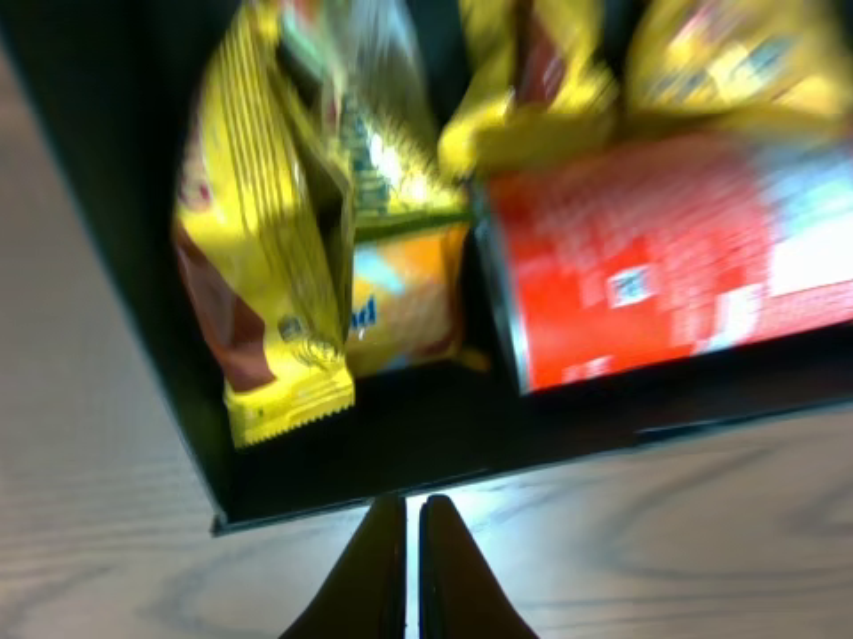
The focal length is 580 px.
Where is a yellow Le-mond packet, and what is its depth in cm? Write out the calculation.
Pixel: (269, 295)
Endpoints: (209, 66), (319, 417)
Span in pixels = √((319 − 209)² + (417 − 66)²) = 368 px
Actual span ≈ 10.0 cm
Distance = focal length × actual span ÷ span in pixels = 580 × 10.0 ÷ 368 = 15.8 cm
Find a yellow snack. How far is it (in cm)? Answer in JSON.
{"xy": [747, 61], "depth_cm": 14.3}
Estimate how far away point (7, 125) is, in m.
0.19
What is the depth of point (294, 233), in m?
0.16
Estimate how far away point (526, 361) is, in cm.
14.9
